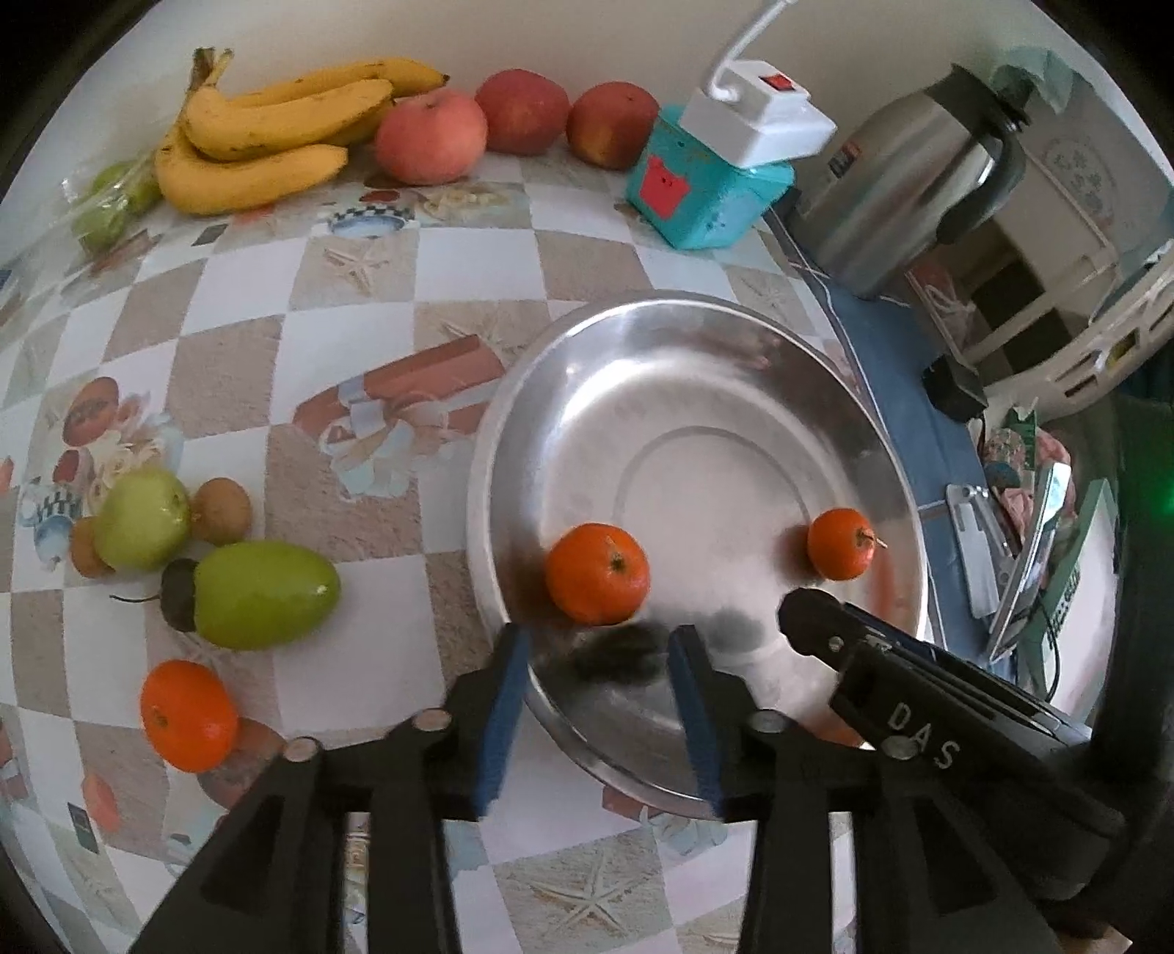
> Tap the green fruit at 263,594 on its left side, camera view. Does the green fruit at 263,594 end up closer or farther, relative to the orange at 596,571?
closer
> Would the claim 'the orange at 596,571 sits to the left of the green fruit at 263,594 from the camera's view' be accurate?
no
